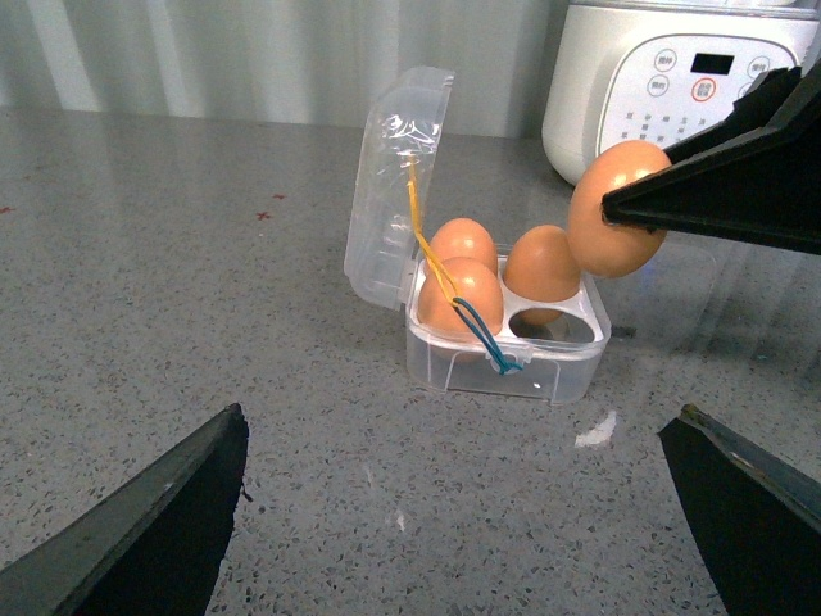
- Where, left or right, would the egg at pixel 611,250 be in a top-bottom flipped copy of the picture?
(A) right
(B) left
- (A) right
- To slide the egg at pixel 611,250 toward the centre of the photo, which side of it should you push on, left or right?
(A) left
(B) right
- (B) right
